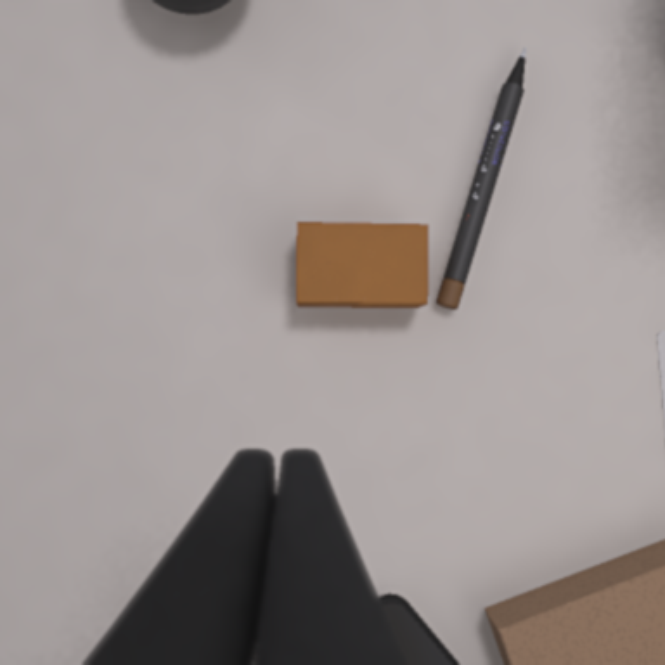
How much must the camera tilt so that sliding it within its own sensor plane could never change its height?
About 2°
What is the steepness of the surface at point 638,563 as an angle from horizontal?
About 90°
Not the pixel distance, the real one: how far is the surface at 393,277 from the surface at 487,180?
About 0.067 metres
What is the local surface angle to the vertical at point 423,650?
About 90°
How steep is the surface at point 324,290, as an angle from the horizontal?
About 0°
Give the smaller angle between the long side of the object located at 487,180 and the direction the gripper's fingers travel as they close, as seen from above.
About 73°
